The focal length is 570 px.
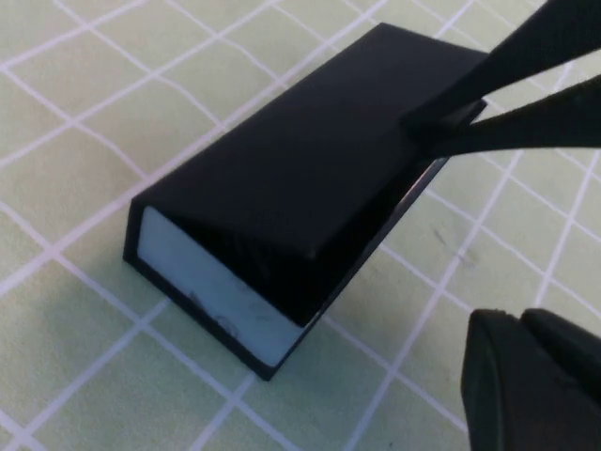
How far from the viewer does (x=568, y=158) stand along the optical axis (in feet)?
1.065

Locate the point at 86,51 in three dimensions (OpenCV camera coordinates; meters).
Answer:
(-0.093, -0.081, 0.253)

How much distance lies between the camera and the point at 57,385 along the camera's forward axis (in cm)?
17.1

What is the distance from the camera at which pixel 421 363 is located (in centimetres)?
22.1

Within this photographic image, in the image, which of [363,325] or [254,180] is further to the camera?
[363,325]

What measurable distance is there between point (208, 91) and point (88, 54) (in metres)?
0.053

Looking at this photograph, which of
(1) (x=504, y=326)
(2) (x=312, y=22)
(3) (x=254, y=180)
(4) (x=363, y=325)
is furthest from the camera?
(2) (x=312, y=22)

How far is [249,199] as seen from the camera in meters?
0.169

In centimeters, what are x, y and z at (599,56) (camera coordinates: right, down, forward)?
(21.3, -12.4, 40.1)

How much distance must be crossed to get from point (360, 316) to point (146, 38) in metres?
0.163

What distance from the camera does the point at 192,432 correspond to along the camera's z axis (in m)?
0.177

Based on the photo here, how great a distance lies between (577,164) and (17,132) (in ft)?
0.935

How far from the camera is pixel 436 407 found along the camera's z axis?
0.694 ft

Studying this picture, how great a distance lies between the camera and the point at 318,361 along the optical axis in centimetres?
20.7

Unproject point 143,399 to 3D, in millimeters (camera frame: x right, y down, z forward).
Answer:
(-48, 52, 177)

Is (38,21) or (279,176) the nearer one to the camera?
(279,176)

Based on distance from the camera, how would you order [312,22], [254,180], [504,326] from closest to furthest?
[504,326] < [254,180] < [312,22]

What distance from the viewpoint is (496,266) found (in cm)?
26.8

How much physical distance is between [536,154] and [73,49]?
0.245 metres

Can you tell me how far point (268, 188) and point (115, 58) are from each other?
128mm

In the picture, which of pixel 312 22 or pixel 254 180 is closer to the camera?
pixel 254 180

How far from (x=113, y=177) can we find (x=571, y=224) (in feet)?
0.749

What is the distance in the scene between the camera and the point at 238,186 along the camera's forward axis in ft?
0.569
